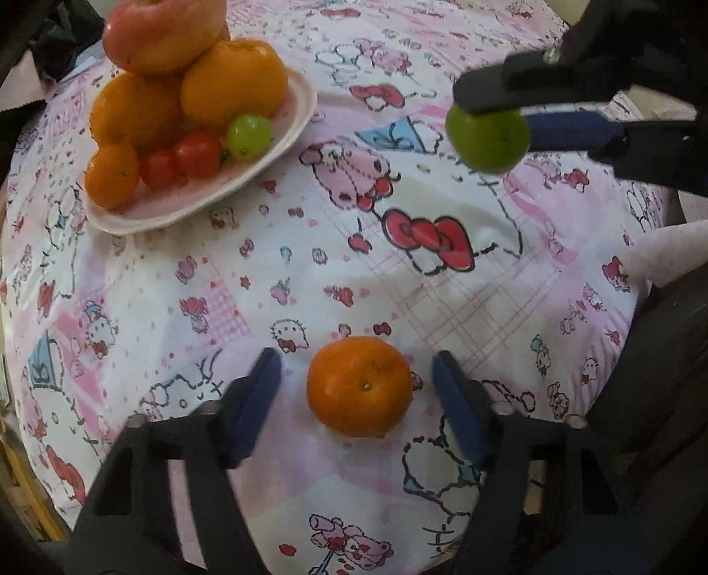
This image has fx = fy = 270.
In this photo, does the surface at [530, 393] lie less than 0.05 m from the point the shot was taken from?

nope

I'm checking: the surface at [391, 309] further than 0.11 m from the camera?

yep

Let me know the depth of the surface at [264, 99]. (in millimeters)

147 mm

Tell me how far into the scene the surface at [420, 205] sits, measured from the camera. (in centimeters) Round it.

16 cm

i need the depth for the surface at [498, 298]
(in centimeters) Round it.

14 cm

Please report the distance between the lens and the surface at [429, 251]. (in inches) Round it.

6 in

